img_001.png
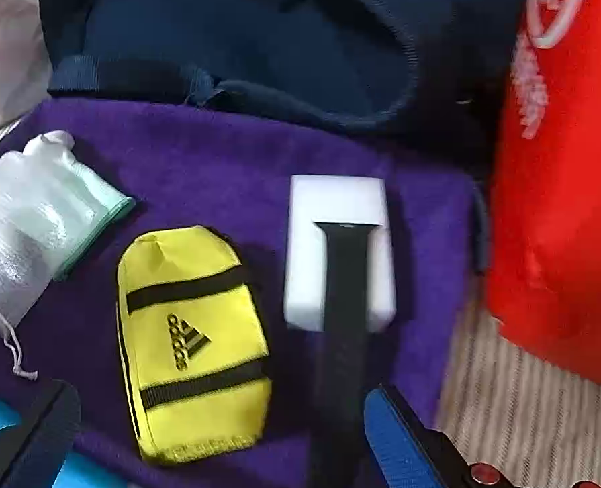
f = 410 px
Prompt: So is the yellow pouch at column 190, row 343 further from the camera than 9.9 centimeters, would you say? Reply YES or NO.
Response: YES

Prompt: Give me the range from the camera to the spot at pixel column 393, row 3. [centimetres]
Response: approx. 15.2 centimeters

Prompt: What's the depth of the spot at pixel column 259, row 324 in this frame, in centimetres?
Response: approx. 18.2 centimeters

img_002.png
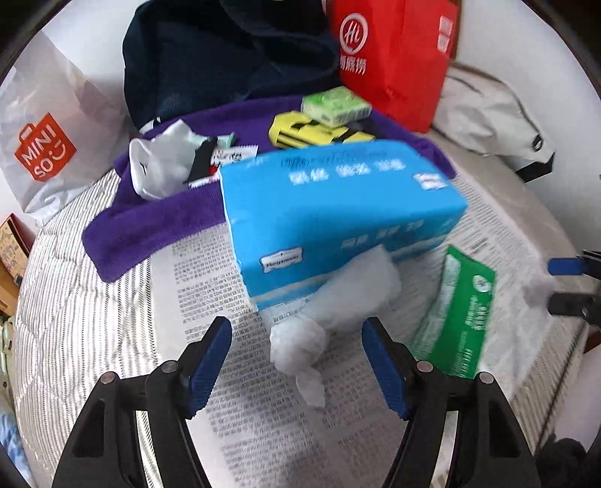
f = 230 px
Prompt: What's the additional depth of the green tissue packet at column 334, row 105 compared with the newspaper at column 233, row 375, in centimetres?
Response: approx. 9.3 centimeters

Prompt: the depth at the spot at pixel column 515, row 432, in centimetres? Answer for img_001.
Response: approx. 18.0 centimeters

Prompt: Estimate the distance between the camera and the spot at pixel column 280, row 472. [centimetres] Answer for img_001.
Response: approx. 16.6 centimeters

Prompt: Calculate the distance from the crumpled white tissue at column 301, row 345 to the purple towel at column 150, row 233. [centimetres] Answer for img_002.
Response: approx. 14.4 centimeters

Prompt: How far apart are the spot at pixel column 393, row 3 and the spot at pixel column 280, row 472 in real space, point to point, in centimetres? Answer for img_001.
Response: approx. 21.0 centimeters

